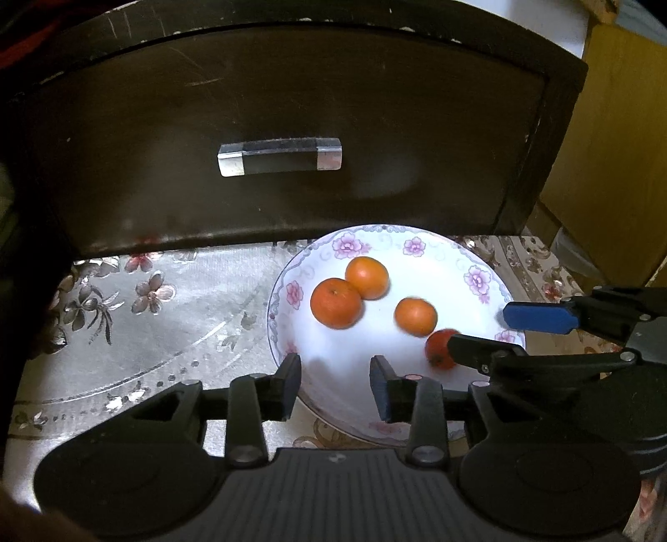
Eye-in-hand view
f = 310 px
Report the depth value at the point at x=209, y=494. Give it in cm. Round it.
5 cm
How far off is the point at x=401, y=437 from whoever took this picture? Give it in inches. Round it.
6 in
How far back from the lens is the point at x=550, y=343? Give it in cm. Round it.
22 cm
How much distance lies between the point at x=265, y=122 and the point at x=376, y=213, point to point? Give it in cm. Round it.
13 cm
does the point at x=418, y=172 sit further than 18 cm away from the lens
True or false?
true
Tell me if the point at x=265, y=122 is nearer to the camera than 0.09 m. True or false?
false
